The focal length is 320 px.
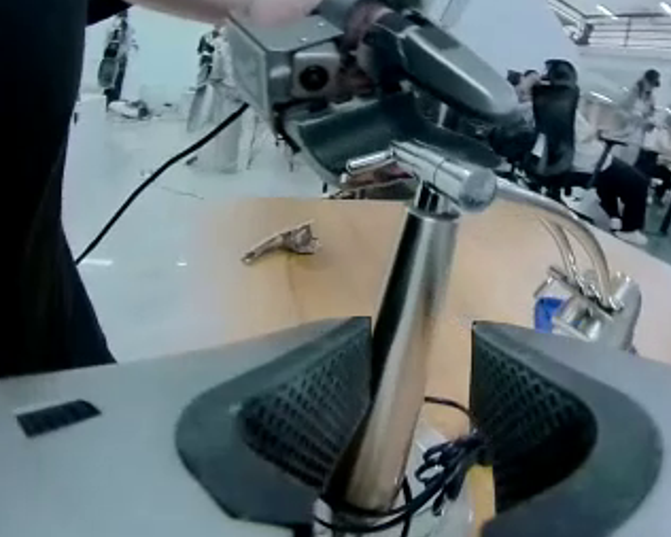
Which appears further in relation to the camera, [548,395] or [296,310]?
[296,310]

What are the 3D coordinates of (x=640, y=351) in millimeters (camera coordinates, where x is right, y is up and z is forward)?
(400, -148, 330)

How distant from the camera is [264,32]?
6.50 inches

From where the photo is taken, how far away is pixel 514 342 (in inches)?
3.49

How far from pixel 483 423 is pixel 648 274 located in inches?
29.09

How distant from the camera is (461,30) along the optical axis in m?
2.253

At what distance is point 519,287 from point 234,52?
51.7cm

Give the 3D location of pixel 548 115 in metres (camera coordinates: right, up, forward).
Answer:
(1.360, 0.938, 1.587)

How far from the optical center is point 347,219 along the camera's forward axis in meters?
0.681

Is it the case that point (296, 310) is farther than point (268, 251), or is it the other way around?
point (268, 251)

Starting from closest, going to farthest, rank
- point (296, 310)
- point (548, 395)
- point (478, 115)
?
point (548, 395)
point (478, 115)
point (296, 310)

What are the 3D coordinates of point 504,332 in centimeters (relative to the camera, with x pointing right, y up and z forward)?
(5.2, -2.3, 9.6)

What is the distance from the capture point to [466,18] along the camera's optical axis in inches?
85.91

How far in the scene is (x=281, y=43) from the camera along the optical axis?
0.520 ft

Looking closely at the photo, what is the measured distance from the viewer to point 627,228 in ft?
5.907

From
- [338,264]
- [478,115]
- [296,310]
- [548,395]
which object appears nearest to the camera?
[548,395]

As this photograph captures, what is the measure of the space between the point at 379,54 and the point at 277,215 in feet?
1.739

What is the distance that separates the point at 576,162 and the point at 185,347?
2.236 m

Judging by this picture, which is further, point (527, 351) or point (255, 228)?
point (255, 228)

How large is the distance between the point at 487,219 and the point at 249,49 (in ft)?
2.393

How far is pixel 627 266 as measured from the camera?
0.537 metres

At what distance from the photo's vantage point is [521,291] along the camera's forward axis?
0.481 meters

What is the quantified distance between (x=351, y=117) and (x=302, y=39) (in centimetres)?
5.6
